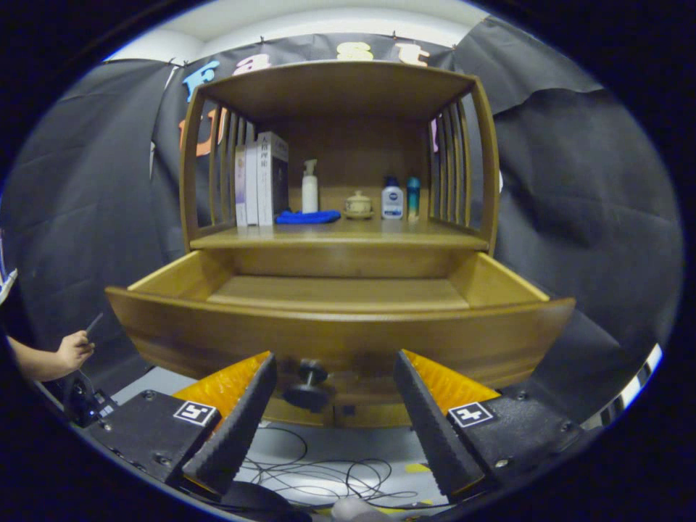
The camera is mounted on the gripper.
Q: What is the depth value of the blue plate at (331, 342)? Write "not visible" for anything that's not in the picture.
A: not visible
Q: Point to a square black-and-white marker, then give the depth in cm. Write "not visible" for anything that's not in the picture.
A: (195, 412), 5.6 centimetres
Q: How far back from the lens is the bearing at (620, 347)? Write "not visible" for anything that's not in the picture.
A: not visible
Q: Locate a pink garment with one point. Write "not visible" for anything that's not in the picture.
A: not visible
